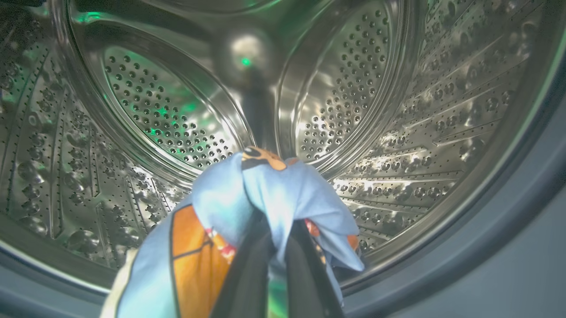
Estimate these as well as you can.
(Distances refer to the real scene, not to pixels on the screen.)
[request] distance between the spot at <50, 286> and the spot at <384, 285>? Round it.
[reply] That's roughly 21 centimeters.
[request] How far from the spot at <468, 259> is the spot at <53, 302>? Round it.
[reply] Straight line: 24 centimeters.
[request] How far is the spot at <391, 298> from the spot at <60, 307>? Round it.
[reply] Close to 20 centimeters.
[request] Tell me how far into the scene the spot at <468, 259> sits, measured from the camera. Round it.
[reply] I'd say 12 centimeters.
[request] Depth estimate for the spot at <50, 286>, please. Round it.
[reply] Roughly 12 centimeters.
[request] What distance separates the spot at <434, 304> from the camera? Round it.
[reply] It's about 12 centimeters away.
[request] How far is the spot at <391, 298> from me, looking through this camera? Round it.
[reply] Estimated at 14 centimeters.
[request] Let me know the depth of the spot at <60, 307>. Round it.
[reply] Depth: 12 centimeters.
